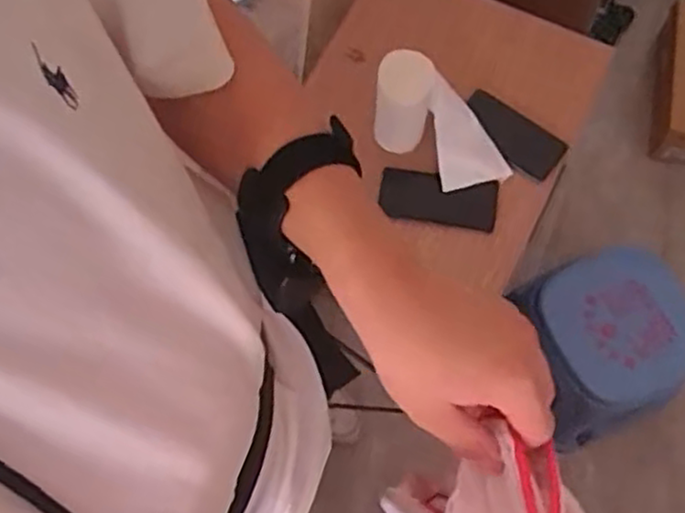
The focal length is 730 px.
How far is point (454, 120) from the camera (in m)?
0.986
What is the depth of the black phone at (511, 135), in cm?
109.3
